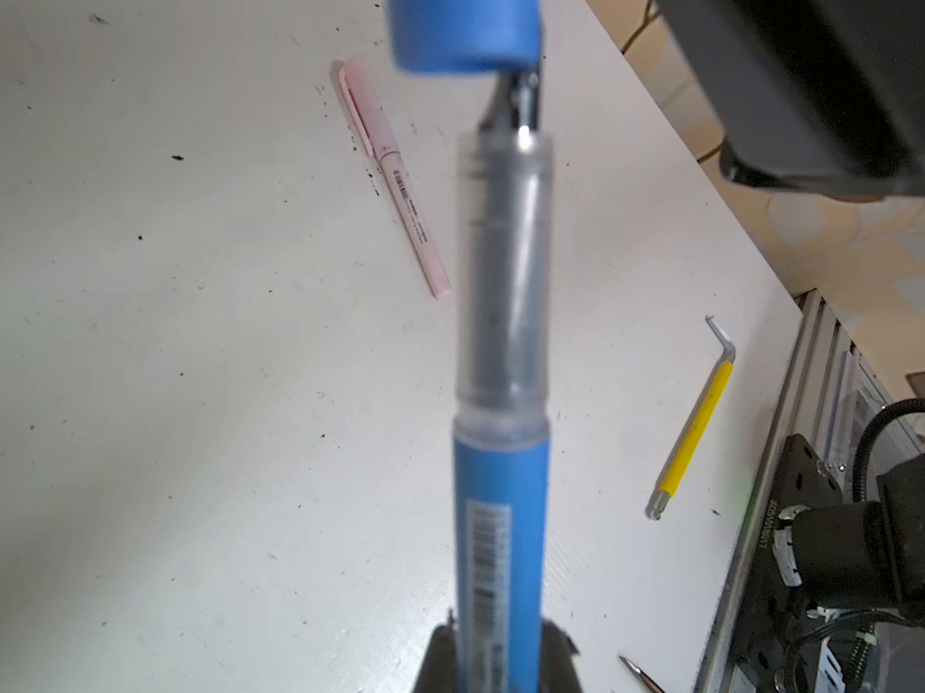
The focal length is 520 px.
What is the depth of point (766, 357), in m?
0.467
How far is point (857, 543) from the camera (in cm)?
32.9
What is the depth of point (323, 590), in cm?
20.9
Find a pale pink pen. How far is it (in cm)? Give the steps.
Pixel: (366, 114)
Opposite edges: (345, 63), (444, 295)
Apparent size = √((444 - 345)² + (295 - 63)²) = 252 px
Real size ≈ 13.9 cm
Distance from the camera = focal length × real size / apparent size = 520 × 13.9 / 252 = 28.7 cm
